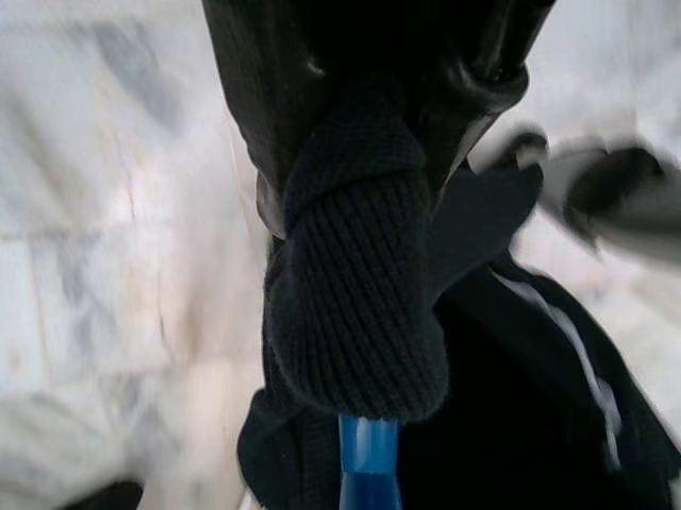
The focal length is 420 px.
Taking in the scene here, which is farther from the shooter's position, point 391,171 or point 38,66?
point 38,66

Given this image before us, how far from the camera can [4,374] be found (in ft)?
2.436

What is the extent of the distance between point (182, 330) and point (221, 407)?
0.558 feet

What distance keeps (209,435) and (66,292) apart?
366mm

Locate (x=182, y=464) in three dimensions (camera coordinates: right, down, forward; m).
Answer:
(-0.319, 0.404, 0.832)

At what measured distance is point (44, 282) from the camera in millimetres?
701

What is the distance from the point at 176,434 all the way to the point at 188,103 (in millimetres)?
603

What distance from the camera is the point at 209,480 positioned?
2.780ft

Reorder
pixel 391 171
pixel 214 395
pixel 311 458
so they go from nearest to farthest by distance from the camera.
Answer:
pixel 391 171, pixel 311 458, pixel 214 395

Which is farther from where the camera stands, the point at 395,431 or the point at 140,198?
the point at 140,198

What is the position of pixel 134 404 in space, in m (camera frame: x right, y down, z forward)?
(-0.390, 0.267, 0.784)

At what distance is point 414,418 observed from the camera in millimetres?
57

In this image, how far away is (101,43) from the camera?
62.0 centimetres

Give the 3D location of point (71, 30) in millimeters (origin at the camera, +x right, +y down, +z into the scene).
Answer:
(-395, -335, 612)

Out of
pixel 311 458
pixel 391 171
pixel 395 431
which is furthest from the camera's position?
pixel 311 458

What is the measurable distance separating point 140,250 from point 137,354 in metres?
0.195

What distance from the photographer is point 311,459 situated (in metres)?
0.118

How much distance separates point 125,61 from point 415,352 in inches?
28.90

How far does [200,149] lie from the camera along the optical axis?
670 mm

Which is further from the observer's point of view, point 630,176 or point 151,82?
point 151,82

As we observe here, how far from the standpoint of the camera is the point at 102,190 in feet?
2.209

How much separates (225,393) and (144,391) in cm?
14.7

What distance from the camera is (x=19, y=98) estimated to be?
62.8 centimetres
